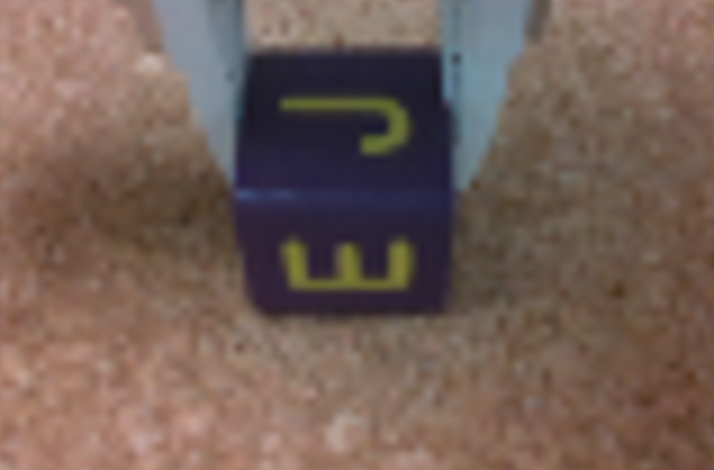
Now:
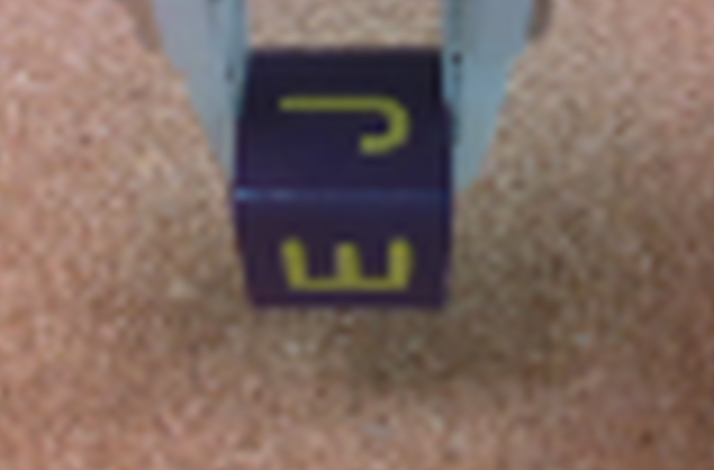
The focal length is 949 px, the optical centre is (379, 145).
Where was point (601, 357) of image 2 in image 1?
[590, 199]
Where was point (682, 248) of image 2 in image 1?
[713, 103]
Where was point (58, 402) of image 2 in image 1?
[0, 150]
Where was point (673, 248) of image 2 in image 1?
[702, 102]
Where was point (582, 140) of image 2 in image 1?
out of view
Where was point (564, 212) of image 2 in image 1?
[587, 49]
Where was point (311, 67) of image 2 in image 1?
moved
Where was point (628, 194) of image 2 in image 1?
[664, 41]
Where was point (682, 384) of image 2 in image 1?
[677, 239]
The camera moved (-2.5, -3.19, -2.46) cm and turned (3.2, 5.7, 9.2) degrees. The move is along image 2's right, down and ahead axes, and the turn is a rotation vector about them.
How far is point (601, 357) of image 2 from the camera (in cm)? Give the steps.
Same point in image 1: (590, 199)
Lens distortion: small
Without the rotation = (590, 199) rotated by (-3.2, -5.7, -9.2) degrees = (504, 224)
Shift in y = 224 - 357 = -133 px
Pixels from centre = 224 - 145 = 79 px
Depth = (focal length * move down - pixels from centre * move ahead) / shift = (949 * (-3.19) - 79 * (-2.46)) / (-133) = (-3027.31 - (-194.34)) / (-133) = -2832.97 / (-133) = 21.3 cm
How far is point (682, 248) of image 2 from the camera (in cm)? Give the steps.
Same point in image 1: (713, 103)
Lens distortion: small
Without the rotation = (713, 103) rotated by (-3.2, -5.7, -9.2) degrees = (604, 113)
Shift in y = 113 - 248 = -135 px
Pixels from centre = 113 - 145 = -32 px
Depth = (focal length * move down - pixels from centre * move ahead) / shift = (949 * (-3.19) - (-32) * (-2.46)) / (-135) = (-3027.31 - 78.72) / (-135) = -3106.03 / (-135) = 23.0 cm
